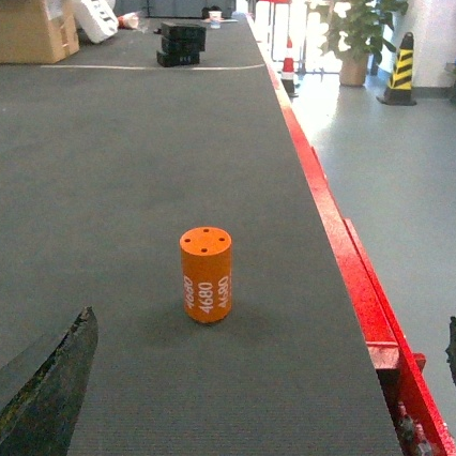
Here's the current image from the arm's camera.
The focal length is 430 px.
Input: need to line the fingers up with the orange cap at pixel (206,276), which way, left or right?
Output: left
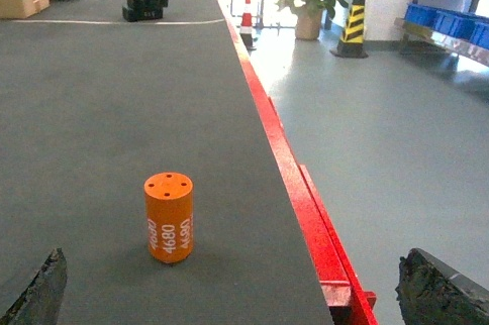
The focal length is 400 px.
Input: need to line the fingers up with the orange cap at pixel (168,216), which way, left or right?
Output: left
